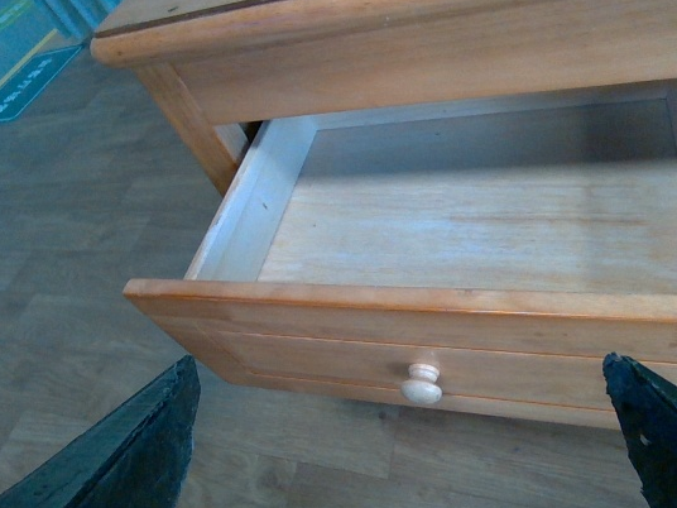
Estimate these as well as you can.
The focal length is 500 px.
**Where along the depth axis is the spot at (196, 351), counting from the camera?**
Close to 376 mm.

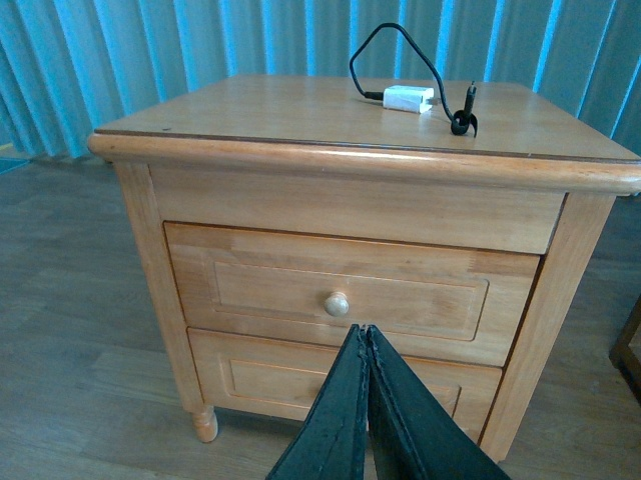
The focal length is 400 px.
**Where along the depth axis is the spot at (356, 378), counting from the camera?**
Close to 78 mm.

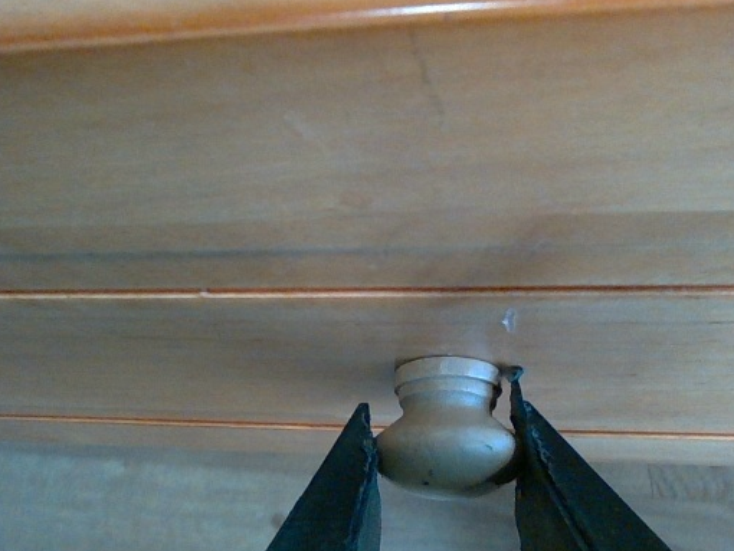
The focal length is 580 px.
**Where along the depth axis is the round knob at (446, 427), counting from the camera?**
Close to 83 mm.

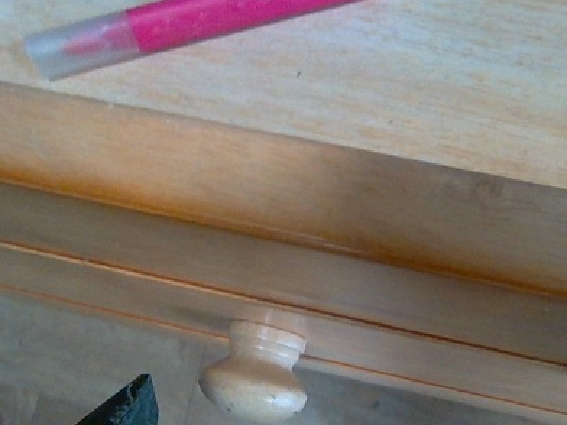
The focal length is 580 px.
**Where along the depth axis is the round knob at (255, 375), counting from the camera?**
Close to 112 mm.

